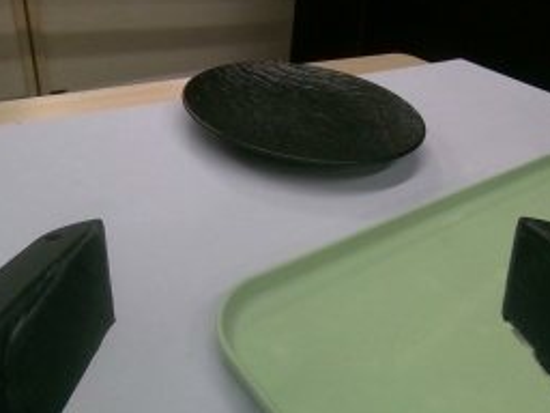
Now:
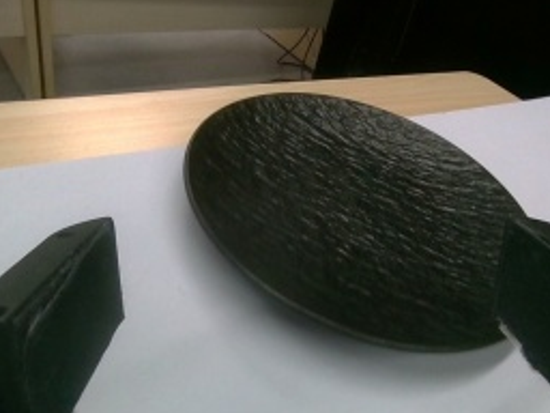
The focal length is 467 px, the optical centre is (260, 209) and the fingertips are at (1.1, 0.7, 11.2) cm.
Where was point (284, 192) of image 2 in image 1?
[251, 114]
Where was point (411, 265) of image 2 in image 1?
[339, 143]
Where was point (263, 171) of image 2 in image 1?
[235, 104]
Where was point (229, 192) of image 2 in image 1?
[213, 113]
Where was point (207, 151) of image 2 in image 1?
[196, 92]
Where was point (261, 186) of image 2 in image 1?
[234, 111]
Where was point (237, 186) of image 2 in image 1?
[218, 110]
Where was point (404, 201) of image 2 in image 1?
[335, 115]
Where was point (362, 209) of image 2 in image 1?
[304, 120]
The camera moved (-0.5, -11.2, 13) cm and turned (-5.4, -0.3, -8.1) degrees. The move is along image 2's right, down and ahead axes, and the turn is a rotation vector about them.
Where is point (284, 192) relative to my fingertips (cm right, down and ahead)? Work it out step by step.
Same point in image 1: (251, 114)
Lens distortion: small
Corrected for the turn = (251, 114) rotated by (5.4, 0.3, 8.1) degrees = (270, 67)
Shift in y = 67 - 192 = -125 px
Pixels from centre = 67 - 209 = -142 px
Depth = (focal length · move down - pixels from centre · move ahead) / shift = (467 · (-11.2) - (-142) · 13) / (-125) = (-5230.4 - (-1846)) / (-125) = -3384.4 / (-125) = 27.1 cm
Right of the camera = (x - centre x) · depth / focal length = (284 - 260) · 27.1 / 467 = 1.4 cm
Down from the camera = (y - centre y) · depth / focal length = (192 - 209) · 27.1 / 467 = -1.0 cm
From the fingertips = (right, down, depth) - fingertips = (1.4, -1.0, 27.1) - (1.1, 0.7, 11.2) = (0.3, -1.7, 15.9) cm
Between the fingers? no
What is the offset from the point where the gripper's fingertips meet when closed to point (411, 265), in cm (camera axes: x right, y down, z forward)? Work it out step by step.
Same point in image 1: (339, 143)
Lens distortion: small
Corrected for the turn = (339, 143) rotated by (5.4, 0.3, 8.1) degrees = (355, 110)
Shift in y = 110 - 265 = -155 px
Pixels from centre = 110 - 209 = -99 px
Depth = (focal length · move down - pixels from centre · move ahead) / shift = (467 · (-11.2) - (-99) · 13) / (-155) = (-5230.4 - (-1287)) / (-155) = -3943.4 / (-155) = 25.4 cm
Right of the camera = (x - centre x) · depth / focal length = (411 - 260) · 25.4 / 467 = 8.2 cm
Down from the camera = (y - centre y) · depth / focal length = (265 - 209) · 25.4 / 467 = 3.0 cm
From the fingertips = (right, down, depth) - fingertips = (8.2, 3.0, 25.4) - (1.1, 0.7, 11.2) = (7.1, 2.3, 14.2) cm
Between the fingers? no
